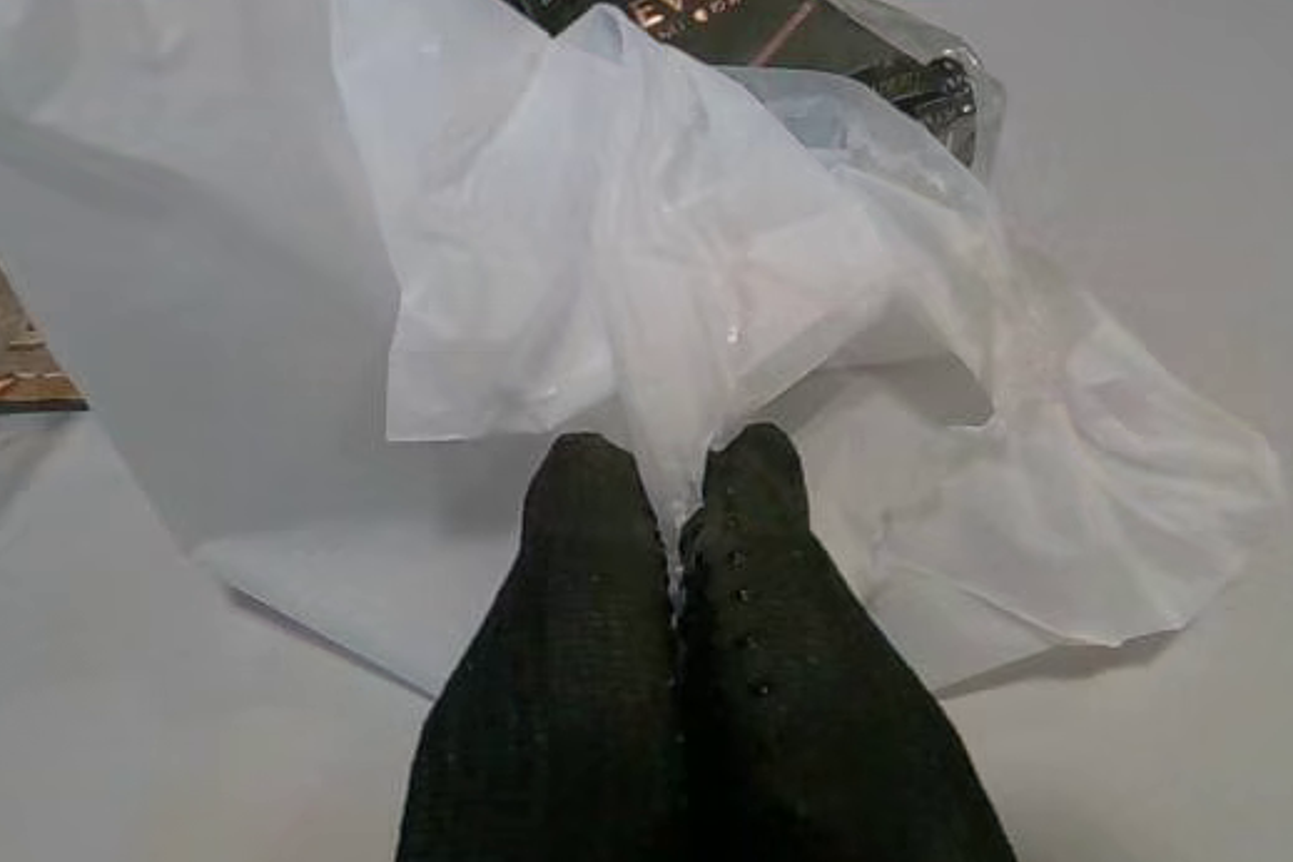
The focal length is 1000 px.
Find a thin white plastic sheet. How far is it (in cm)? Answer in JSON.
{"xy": [302, 198], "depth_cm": 9.7}
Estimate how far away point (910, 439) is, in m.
0.111
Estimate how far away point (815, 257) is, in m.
0.103
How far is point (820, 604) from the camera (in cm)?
6.8
